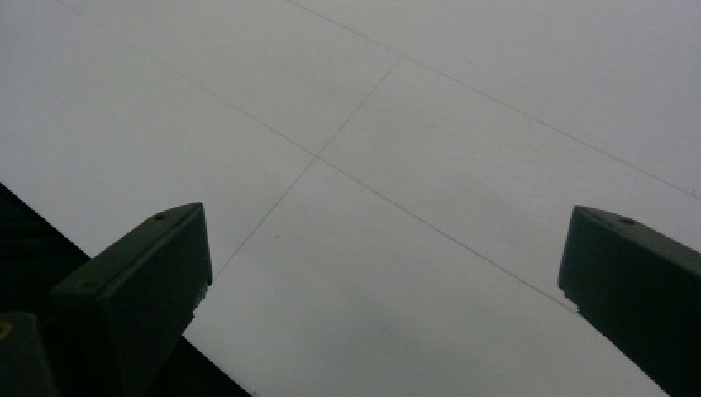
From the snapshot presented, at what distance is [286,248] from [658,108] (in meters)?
0.23

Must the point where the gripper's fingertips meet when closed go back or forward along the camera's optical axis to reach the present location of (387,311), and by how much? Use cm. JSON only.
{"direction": "forward", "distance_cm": 5.1}

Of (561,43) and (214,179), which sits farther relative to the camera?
(561,43)

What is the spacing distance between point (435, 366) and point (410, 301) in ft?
0.09

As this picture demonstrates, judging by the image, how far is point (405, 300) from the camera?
0.17 m

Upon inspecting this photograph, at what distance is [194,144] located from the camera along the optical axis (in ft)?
0.66

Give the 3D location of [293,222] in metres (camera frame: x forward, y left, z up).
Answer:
(0.182, 0.028, -0.012)

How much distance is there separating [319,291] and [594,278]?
112 millimetres

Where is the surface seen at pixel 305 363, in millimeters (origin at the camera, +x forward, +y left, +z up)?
(154, 19, -71)

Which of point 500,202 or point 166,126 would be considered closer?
point 500,202

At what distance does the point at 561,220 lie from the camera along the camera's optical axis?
18.1cm

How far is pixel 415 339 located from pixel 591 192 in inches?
4.78

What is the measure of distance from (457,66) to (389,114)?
0.191 ft

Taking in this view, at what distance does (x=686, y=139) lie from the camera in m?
0.20

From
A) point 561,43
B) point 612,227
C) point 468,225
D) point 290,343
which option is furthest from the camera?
point 561,43

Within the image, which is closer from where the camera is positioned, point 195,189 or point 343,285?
point 343,285

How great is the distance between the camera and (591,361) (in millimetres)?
153

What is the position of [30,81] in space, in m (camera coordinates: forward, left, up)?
(0.222, 0.199, 0.073)

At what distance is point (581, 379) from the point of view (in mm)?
150

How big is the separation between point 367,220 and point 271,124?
0.08 metres

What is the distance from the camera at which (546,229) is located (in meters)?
0.18

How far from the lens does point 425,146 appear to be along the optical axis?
20.0 centimetres

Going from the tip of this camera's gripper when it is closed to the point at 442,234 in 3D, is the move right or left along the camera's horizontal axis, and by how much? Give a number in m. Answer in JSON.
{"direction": "right", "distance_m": 0.037}

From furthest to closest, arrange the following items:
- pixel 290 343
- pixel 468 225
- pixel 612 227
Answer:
pixel 468 225, pixel 290 343, pixel 612 227

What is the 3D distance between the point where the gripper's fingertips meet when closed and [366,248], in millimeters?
65

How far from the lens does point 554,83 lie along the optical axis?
0.22 meters

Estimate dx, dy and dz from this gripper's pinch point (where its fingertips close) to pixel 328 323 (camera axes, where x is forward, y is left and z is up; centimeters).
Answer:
(4.9, 1.8, -4.7)
